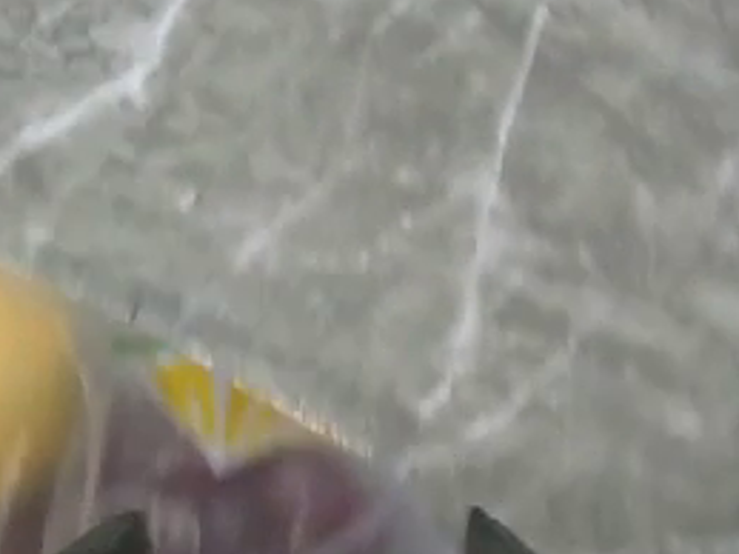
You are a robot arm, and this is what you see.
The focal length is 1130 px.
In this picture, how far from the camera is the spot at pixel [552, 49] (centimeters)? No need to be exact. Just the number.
34
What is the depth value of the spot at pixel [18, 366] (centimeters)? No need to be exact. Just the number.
27
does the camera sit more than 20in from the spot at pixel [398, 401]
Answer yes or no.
No
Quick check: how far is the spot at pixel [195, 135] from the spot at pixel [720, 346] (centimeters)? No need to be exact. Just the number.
16
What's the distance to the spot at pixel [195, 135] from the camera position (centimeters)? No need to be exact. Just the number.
34
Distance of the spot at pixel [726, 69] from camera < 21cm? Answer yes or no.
No
